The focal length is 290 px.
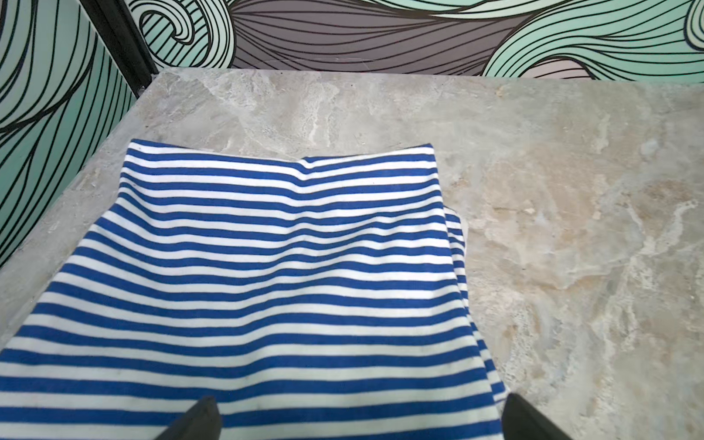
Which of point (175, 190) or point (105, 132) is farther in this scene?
point (105, 132)

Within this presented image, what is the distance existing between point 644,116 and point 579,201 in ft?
0.605

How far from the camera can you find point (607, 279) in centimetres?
20.1

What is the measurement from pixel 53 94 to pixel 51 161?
0.196 ft

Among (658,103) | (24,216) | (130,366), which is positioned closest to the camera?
(130,366)

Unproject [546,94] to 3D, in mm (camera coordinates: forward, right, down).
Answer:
(356, 238, -142)

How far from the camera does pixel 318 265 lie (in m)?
0.194

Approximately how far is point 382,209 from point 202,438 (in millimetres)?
174

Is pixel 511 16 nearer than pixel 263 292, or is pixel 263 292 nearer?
pixel 263 292

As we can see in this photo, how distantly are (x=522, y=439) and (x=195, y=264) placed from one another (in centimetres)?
19.7

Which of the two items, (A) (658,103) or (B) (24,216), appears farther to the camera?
(A) (658,103)

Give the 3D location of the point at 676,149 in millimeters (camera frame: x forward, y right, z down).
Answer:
(289, 331, -67)

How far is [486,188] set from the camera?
0.842ft

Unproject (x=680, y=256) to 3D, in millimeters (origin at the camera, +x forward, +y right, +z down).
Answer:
(212, 250, 26)

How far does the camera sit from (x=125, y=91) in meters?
0.360

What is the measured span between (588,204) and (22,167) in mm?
487

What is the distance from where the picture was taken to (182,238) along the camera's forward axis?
0.688 feet

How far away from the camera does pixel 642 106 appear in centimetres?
33.9

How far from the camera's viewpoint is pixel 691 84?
369mm

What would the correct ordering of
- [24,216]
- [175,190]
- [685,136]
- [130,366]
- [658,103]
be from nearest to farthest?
[130,366] → [175,190] → [24,216] → [685,136] → [658,103]

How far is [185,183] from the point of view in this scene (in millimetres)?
234

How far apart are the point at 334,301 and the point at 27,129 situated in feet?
1.029

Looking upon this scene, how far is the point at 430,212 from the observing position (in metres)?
0.221
